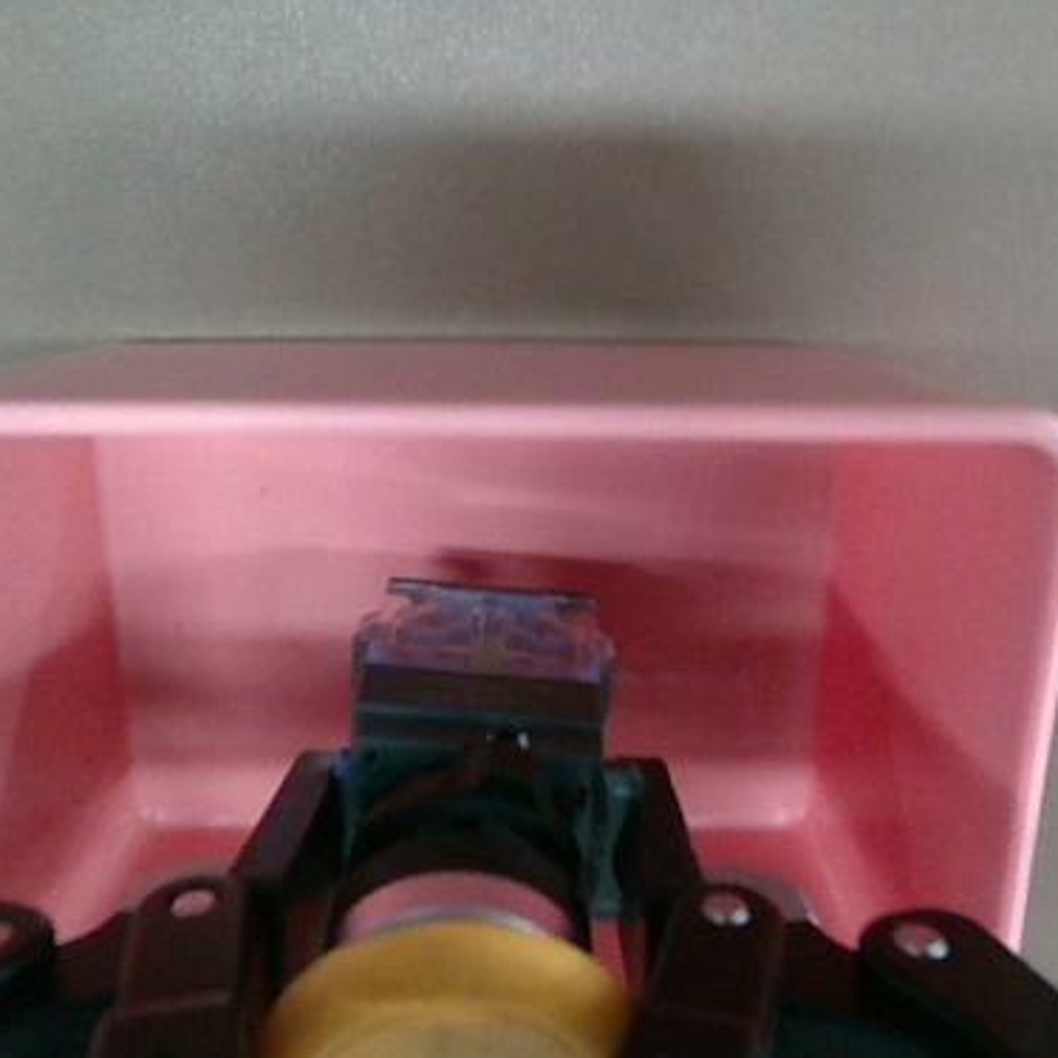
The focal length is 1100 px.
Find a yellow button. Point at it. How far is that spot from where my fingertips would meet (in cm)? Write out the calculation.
Where the fingertips would meet: pixel (489, 821), depth: about 16.4 cm
Yellow button: pixel (445, 1016), depth: about 9.5 cm
Ahead = object depth - fingertip depth = 9.5 - 16.4 = -6.9 cm
Right of the fingertips: about 0.1 cm
Down from the fingertips: about -0.8 cm
Straight-line distance = sqrt(ahead^2 + right^2 + down^2) = sqrt((-6.9)^2 + 0.1^2 + (-0.8)^2) = 6.9 cm
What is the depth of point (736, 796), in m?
0.208
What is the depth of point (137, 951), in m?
0.110
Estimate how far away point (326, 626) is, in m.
0.196
